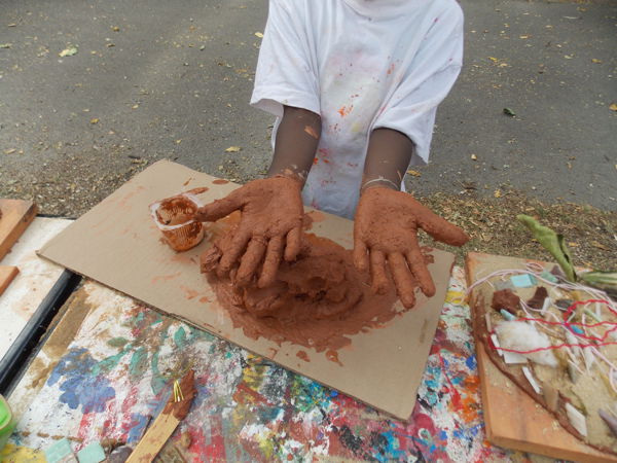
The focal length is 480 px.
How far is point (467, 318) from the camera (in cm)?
51.7
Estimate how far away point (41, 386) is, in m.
0.45
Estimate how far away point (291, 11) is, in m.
0.52
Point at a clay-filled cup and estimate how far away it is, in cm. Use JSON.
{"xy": [178, 221], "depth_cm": 58.2}
